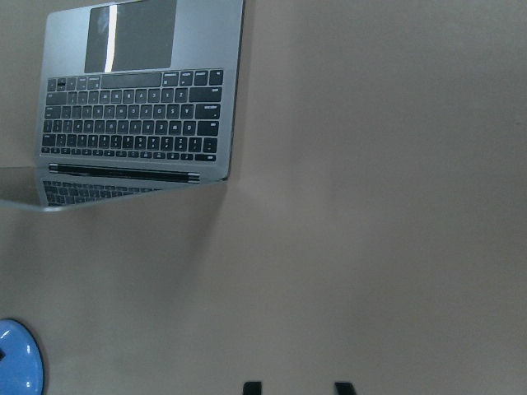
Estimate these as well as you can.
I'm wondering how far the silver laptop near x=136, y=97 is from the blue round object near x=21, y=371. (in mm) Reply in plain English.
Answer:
It comes to 391 millimetres.
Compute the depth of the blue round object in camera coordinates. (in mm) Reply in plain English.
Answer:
I'd estimate 498 millimetres.
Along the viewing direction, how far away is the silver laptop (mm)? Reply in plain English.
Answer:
I'd say 436 millimetres.
